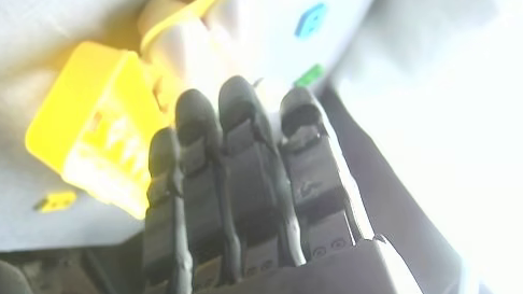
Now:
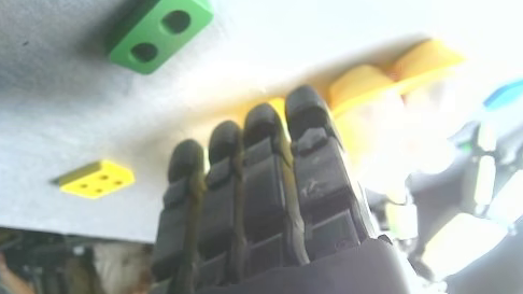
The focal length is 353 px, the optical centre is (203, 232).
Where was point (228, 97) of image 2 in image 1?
[28, 45]
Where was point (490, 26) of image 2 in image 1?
out of view
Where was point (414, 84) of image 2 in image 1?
[207, 3]
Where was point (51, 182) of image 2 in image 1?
out of view
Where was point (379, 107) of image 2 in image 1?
[181, 30]
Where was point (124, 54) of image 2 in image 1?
out of view
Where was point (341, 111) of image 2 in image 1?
[149, 42]
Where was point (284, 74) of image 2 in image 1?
[80, 12]
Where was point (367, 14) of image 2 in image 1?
out of view
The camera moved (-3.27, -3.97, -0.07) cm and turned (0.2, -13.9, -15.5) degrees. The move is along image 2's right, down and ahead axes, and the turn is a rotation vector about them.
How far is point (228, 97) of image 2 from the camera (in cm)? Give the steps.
In image 1: (28, 45)
Lens distortion: small
Corrected for the turn = (28, 45) rotated by (-0.2, 13.9, 15.5) degrees = (175, 33)
Disparity in y = 33 − 97 = -64 px
Pixels from centre = 33 − 232 = -199 px
Depth = (focal length × move down − pixels from centre × move ahead) ÷ disparity = (353 × (-3.97) − (-199) × (-0.07)) ÷ (-64) = (-1401.41 − 13.93) ÷ (-64) = -1415.34 ÷ (-64) = 22.1 cm
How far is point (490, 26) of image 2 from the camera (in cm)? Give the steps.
In image 1: out of view, so can't triangulate
Estimated depth ≈ 21.5 cm
